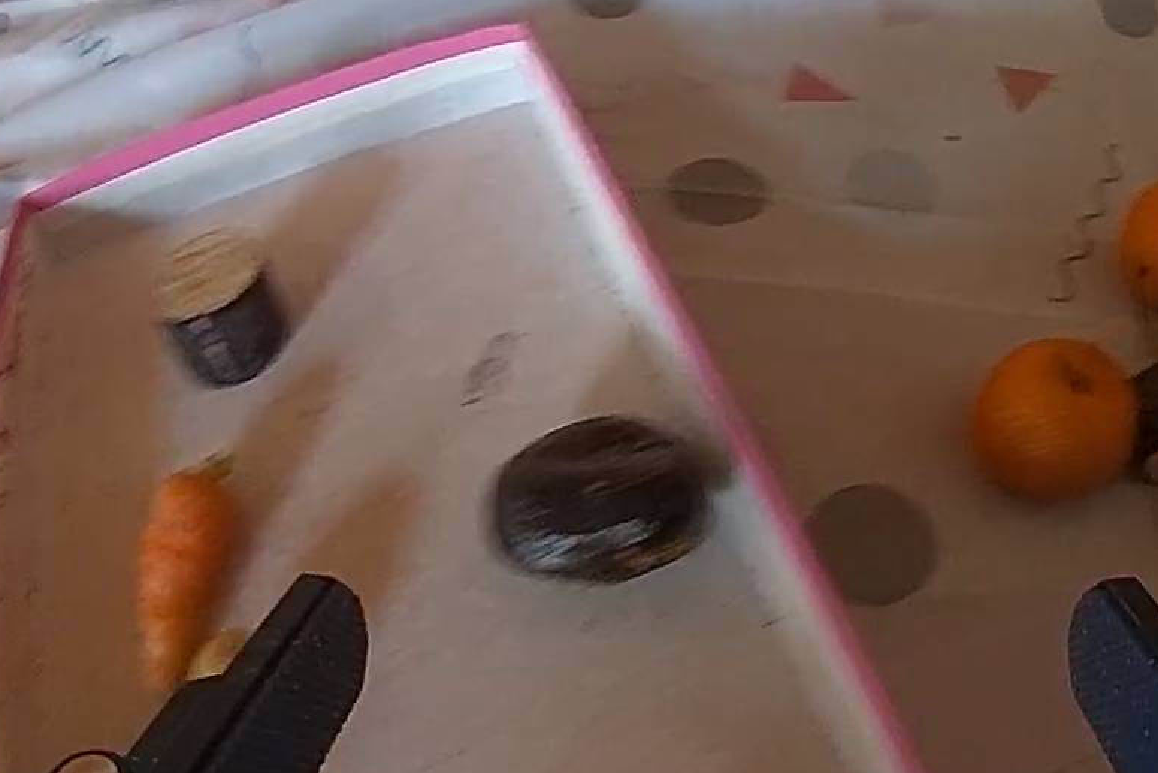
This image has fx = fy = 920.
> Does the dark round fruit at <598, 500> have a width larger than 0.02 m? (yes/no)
yes
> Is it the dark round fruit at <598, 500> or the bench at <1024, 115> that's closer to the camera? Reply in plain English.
The dark round fruit at <598, 500> and the bench at <1024, 115> differ in depth, and the closer of them is the dark round fruit.
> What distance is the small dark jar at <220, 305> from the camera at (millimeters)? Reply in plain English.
The small dark jar at <220, 305> appears at a camera distance of 212 mm.
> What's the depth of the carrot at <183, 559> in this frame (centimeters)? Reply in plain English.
Looking through the camera, the carrot at <183, 559> is about 18.0 cm away.
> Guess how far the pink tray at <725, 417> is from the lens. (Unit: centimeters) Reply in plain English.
Seen from the camera, the pink tray at <725, 417> lies at a depth of 19.1 cm.
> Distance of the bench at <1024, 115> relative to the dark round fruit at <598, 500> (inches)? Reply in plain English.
As the crow flies, the dark round fruit at <598, 500> to the bench at <1024, 115> is 8.8 in.
